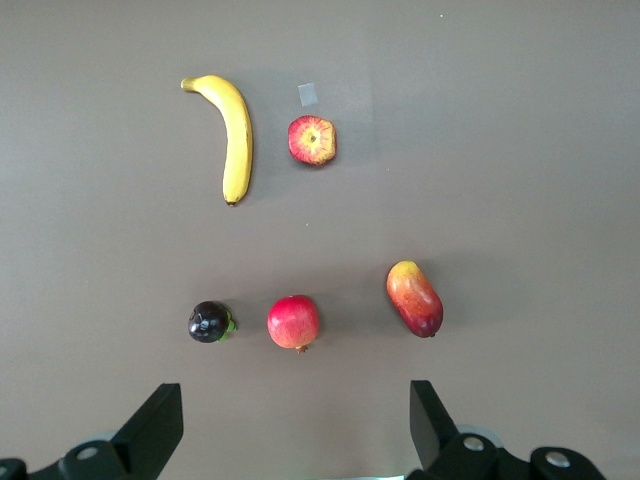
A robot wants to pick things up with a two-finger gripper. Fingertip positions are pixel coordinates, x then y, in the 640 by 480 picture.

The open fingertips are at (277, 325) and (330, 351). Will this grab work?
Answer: No

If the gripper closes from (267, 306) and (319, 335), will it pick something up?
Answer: Yes

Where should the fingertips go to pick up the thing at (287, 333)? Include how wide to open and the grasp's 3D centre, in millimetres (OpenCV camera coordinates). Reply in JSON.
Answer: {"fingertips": [[265, 312], [322, 329]], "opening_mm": 90, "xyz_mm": [-44, 116, 584]}

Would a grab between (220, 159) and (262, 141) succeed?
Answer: Yes

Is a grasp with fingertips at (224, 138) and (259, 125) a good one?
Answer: Yes

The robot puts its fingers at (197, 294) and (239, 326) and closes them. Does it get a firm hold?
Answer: No

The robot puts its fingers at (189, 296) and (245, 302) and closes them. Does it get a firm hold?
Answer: No

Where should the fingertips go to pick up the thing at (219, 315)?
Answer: [[190, 301], [231, 335]]

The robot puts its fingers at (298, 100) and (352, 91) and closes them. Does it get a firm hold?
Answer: No

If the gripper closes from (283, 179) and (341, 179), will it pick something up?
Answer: No

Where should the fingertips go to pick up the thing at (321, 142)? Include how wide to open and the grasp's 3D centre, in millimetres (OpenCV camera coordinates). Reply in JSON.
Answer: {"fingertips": [[283, 141], [341, 141]], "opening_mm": 82, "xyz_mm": [-15, -144, 540]}

